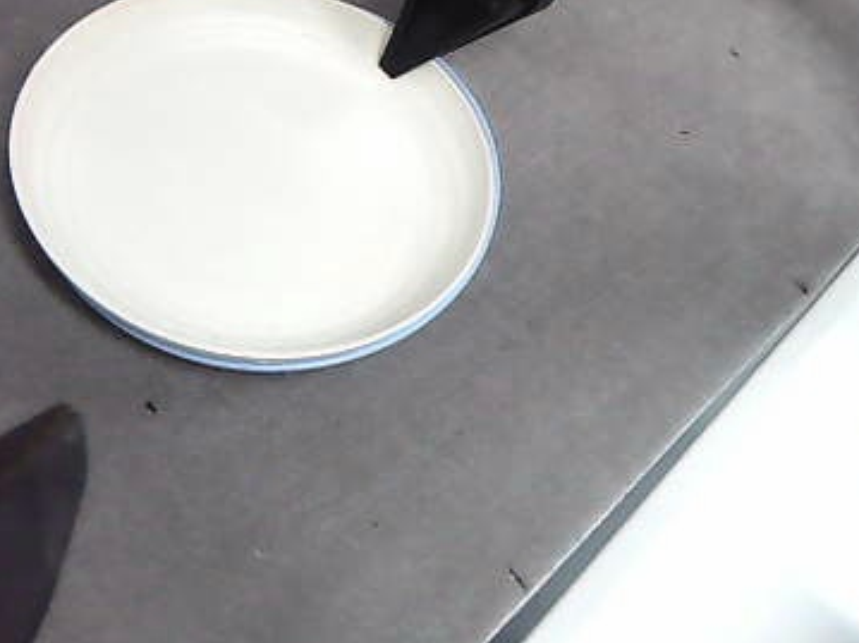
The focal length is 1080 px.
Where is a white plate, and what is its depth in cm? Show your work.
Pixel: (269, 204)
Edge pixels: (9, 140), (497, 210)
Apparent size = sqrt((497 - 9)^2 + (210 - 140)^2) = 493 px
Actual size ≈ 21.6 cm
Distance = focal length * actual size / apparent size = 1080 * 21.6 / 493 = 47.3 cm
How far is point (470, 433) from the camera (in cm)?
45.8
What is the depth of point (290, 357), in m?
0.44
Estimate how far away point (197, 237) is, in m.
0.47
